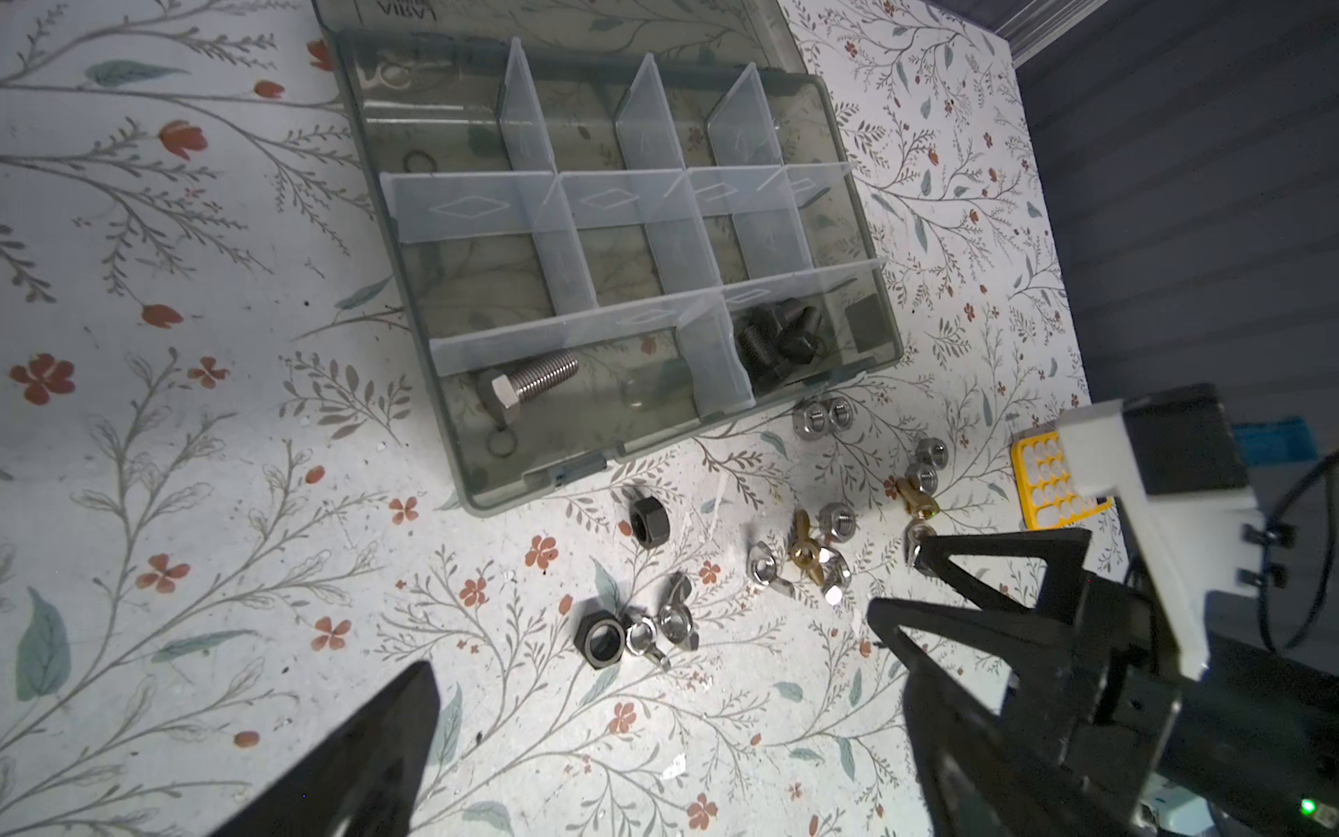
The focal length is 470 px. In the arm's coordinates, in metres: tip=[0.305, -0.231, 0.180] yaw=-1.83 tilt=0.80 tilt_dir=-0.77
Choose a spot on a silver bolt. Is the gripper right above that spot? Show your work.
Silver bolt: at (504, 390)
Where the gripper would land: (518, 590)
Offset right in the image ≈ -0.017 m
Offset up in the image ≈ 0.090 m
Image right, in the arm's axes = (cos(yaw), sin(yaw)) = (cos(-1.83), sin(-1.83)) = (-0.256, -0.967)
Image up, in the arm's axes = (-sin(yaw), cos(yaw)) = (0.967, -0.256)
Move = offset right × image right + offset up × image up = -0.017 × (-0.256, -0.967) + 0.090 × (0.967, -0.256) = (0.091, -0.007) m
Goal = tip + move = (0.305, -0.231) + (0.091, -0.007) = (0.396, -0.238) m
Distance to move = √(0.091² + (-0.007)²) = 0.091 m
Lined up (within 0.02 m)? 0.091 ≥ 0.02, so no
